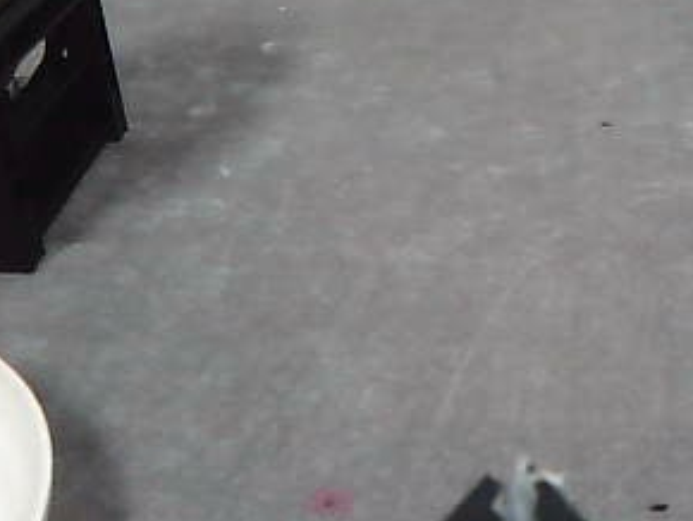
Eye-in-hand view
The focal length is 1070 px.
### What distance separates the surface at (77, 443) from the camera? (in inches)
13 inches

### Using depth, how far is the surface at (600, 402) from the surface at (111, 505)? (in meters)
0.14 meters

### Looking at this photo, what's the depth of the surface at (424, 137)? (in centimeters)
48 centimeters

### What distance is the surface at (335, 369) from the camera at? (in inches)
14 inches

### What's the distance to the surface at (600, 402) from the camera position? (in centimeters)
32 centimeters

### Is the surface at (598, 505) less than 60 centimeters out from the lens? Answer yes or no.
yes

